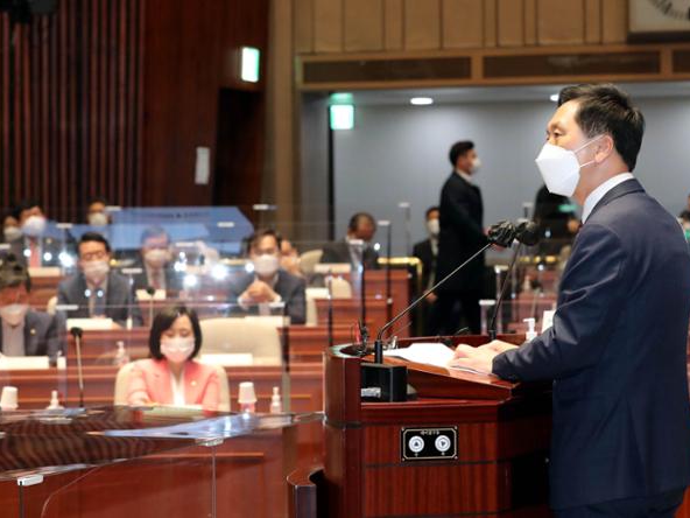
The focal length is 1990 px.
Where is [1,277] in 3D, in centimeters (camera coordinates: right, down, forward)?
(-187, 10, 1082)

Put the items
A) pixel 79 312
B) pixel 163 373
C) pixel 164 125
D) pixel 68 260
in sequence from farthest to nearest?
1. pixel 164 125
2. pixel 68 260
3. pixel 79 312
4. pixel 163 373

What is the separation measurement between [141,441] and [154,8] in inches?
601

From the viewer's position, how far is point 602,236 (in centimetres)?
417

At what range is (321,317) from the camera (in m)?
11.8

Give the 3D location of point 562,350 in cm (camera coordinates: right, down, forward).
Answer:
(45, 19, 409)

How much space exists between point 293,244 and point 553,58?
19.1 ft

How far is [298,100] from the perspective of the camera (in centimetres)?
2096

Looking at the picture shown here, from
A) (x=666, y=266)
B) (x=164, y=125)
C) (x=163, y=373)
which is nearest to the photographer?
(x=666, y=266)

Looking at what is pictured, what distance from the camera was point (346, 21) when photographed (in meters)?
20.9

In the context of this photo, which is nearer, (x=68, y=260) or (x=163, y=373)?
(x=163, y=373)

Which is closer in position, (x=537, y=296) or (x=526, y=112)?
(x=537, y=296)

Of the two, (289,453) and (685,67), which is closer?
(289,453)

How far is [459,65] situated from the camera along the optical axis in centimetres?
2069

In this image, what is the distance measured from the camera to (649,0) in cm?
1976

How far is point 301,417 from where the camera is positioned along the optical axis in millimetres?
5906

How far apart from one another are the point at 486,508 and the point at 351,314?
26.8 ft

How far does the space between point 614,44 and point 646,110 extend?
74.3 inches

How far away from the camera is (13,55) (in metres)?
19.7

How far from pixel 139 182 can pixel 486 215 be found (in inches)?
181

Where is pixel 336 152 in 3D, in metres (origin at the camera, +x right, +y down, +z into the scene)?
(-0.10, -1.21, 22.61)

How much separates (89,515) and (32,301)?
7843 millimetres

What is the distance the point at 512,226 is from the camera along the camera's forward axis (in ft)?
15.1
